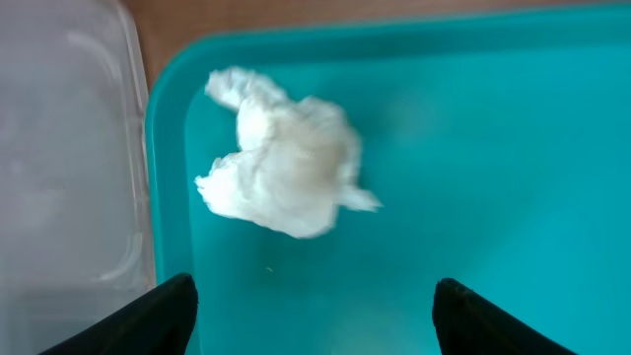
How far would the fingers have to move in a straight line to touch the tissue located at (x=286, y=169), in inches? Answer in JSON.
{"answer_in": 2.9}

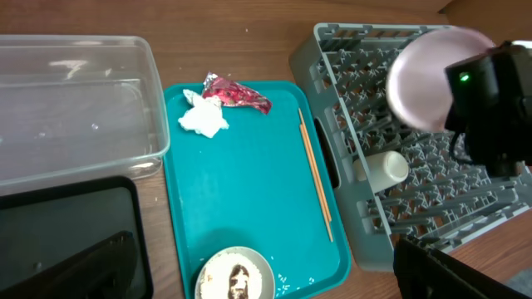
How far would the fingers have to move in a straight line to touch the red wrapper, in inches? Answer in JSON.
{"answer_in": 17.5}

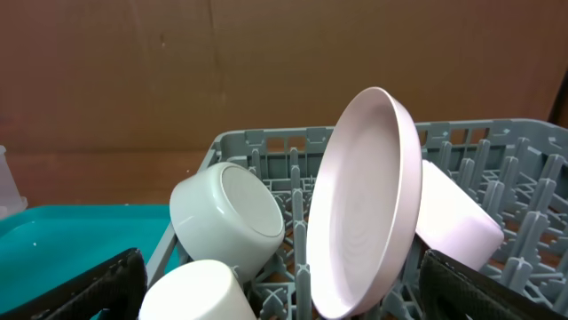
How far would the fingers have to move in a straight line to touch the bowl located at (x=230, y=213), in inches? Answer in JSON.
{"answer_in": 5.6}

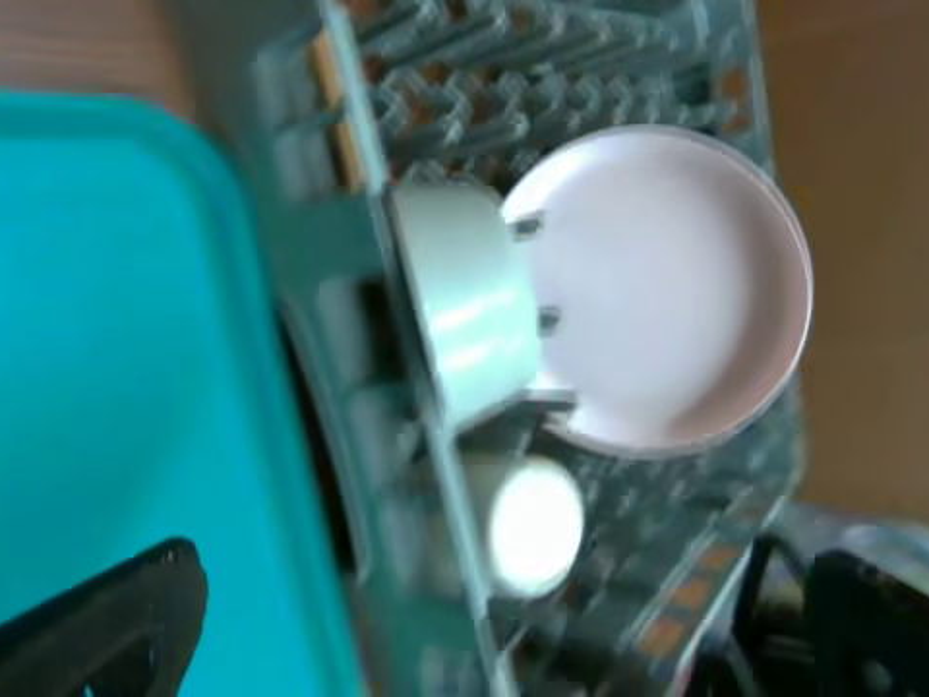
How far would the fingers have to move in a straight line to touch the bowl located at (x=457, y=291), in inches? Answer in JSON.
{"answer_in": 6.7}

